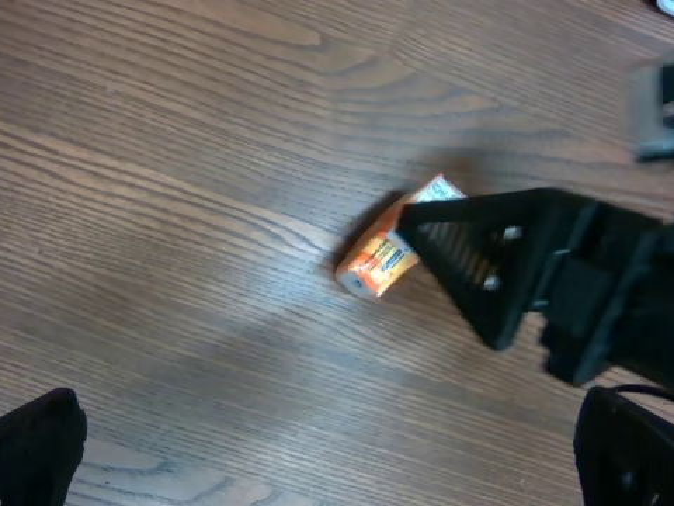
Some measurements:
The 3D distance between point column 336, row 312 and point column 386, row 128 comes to 12.6 cm.
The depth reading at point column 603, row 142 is 33.6 cm.
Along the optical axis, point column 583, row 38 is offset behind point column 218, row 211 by 6.0 cm.
